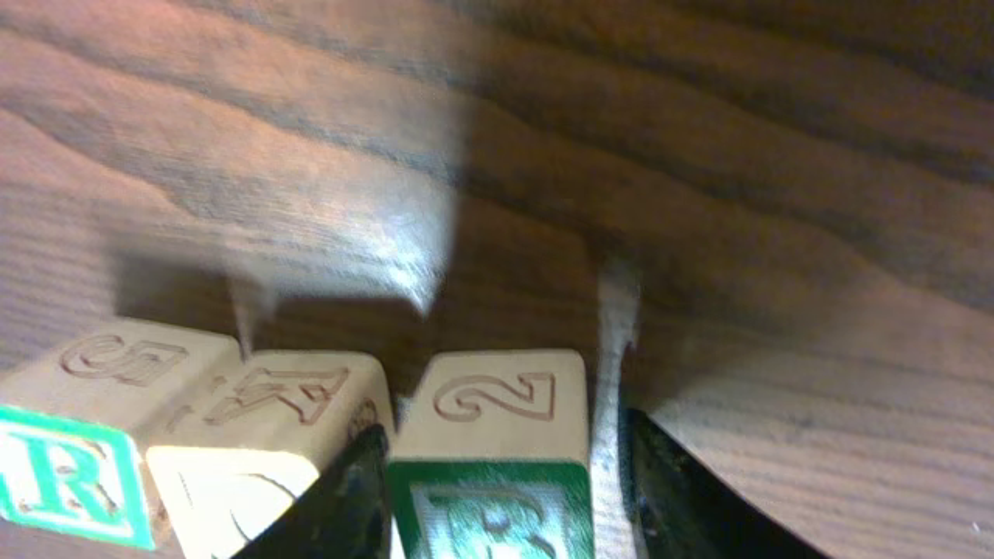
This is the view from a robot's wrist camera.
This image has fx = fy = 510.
> Which direction, left or right, would the pale block seen at (87, 398) travel in this view if relocated to the gripper's other side?
right
> With image x growing to the right, if the target is the pale block seen at (87, 398) and the gripper is at the green block seen at (482, 510), is the error (target x minus gripper x) negative or positive?
negative
